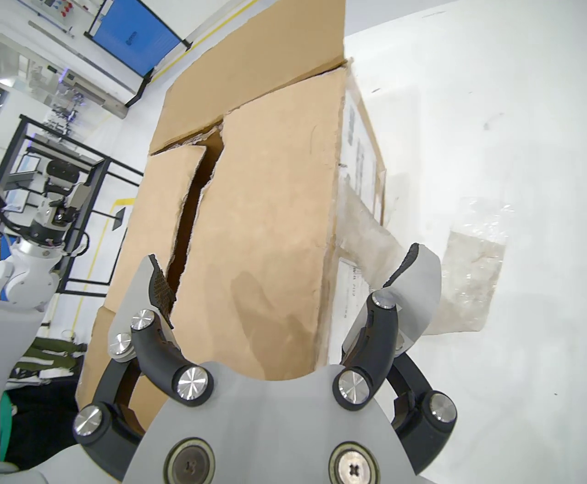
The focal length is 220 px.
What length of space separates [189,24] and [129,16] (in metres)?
0.843

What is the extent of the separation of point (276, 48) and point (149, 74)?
16.061 ft

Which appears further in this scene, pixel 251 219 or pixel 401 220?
pixel 401 220

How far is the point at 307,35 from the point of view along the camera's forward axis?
185 millimetres

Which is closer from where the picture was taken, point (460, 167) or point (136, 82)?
point (460, 167)

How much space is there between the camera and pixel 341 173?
0.491ft

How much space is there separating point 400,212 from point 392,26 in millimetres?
330

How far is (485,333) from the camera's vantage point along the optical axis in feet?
0.603

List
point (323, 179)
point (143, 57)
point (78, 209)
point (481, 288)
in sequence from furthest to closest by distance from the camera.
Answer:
point (143, 57), point (78, 209), point (481, 288), point (323, 179)

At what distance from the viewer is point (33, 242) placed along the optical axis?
0.384 m

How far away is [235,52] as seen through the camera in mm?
250

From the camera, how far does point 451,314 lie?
0.667ft

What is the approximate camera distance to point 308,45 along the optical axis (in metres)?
0.182

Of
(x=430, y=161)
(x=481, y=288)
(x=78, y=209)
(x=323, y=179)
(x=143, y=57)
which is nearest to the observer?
(x=323, y=179)

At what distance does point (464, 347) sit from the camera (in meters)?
0.190

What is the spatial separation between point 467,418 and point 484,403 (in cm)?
2.0

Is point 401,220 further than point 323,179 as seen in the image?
Yes

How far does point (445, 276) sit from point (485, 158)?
136mm

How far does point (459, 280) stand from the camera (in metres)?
0.207

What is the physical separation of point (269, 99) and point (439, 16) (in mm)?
338

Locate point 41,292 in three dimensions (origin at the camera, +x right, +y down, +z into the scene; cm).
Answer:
(-46.4, 11.4, 41.0)

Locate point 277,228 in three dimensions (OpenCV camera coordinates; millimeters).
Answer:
(-3, -4, 159)

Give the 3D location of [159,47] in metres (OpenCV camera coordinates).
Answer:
(-1.802, -2.825, 3.187)
